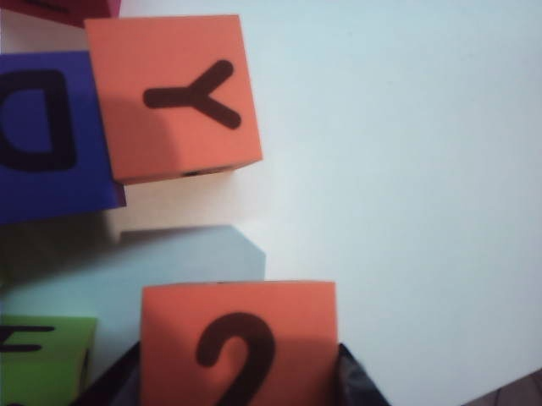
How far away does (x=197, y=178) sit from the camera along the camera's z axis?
179mm

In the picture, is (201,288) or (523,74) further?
(523,74)

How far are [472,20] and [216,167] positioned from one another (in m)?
0.190

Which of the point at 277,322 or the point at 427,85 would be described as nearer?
the point at 277,322

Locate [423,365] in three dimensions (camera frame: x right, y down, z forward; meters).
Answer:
(0.082, 0.091, 0.218)

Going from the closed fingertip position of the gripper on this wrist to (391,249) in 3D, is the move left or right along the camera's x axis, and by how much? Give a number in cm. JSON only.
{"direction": "right", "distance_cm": 7.1}

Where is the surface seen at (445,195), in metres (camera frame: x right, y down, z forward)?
(0.095, -0.005, 0.221)

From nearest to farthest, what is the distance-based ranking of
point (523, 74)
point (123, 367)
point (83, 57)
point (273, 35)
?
point (123, 367) → point (83, 57) → point (273, 35) → point (523, 74)

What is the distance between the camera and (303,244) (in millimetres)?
195

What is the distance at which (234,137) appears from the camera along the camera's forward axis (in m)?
0.133

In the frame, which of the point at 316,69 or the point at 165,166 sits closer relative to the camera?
the point at 165,166

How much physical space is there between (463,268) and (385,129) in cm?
9.4

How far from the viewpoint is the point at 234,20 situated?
13.2 centimetres

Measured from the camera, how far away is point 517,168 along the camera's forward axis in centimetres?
23.7

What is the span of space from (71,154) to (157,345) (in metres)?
0.066

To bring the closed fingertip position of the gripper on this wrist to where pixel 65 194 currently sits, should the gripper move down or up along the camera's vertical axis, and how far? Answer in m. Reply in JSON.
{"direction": "up", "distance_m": 0.041}

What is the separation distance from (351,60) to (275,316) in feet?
0.505

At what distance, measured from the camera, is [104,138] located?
121 millimetres

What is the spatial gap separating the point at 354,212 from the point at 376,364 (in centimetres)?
8.3

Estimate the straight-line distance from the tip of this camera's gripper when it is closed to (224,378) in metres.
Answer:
0.006

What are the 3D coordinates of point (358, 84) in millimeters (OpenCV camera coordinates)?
(42, -64, 204)

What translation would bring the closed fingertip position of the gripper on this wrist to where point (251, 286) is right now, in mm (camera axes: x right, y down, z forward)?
(2, -17, 2)

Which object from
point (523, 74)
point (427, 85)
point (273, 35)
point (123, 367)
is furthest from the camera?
point (523, 74)

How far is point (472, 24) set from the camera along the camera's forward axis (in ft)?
0.741

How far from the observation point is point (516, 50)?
236 mm

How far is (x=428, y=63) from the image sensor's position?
0.217 m

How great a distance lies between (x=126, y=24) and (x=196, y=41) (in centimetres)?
2.2
